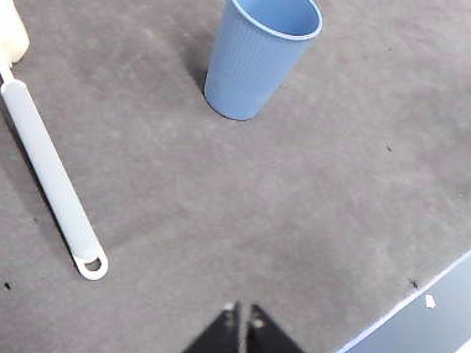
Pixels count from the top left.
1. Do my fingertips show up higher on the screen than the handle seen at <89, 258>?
No.
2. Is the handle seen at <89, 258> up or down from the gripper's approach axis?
For pointing at the handle seen at <89, 258>, the required vertical shift in the tool frame is down.
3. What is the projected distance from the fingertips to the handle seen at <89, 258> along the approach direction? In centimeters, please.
Approximately 22.2 centimeters.
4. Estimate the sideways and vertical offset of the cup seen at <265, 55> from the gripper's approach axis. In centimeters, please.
To line the gripper up with the cup seen at <265, 55> in its own frame, it should move 1.8 centimeters to the right and 3.1 centimeters up.
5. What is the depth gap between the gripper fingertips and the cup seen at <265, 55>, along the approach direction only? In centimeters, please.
Approx. 34.6 centimeters.
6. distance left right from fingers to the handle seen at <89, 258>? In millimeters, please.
Close to 101 millimeters to the left.
